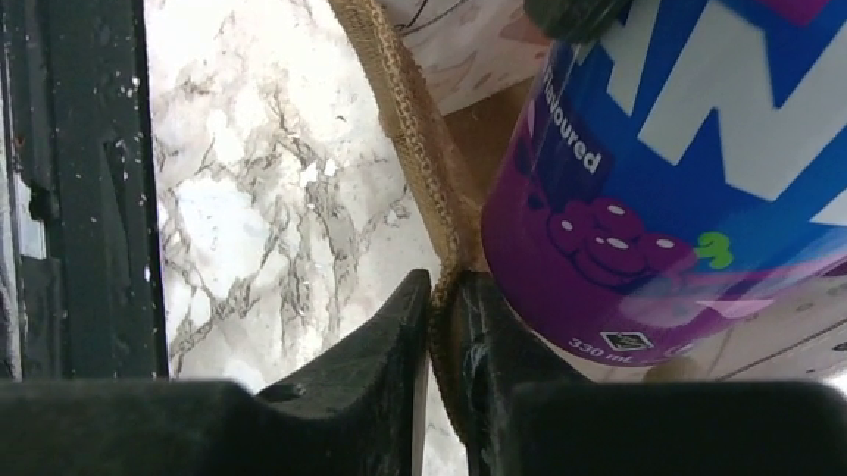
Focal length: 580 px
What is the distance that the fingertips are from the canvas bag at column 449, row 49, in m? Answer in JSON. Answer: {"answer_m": 0.073}
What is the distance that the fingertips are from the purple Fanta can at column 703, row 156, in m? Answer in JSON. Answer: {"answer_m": 0.087}
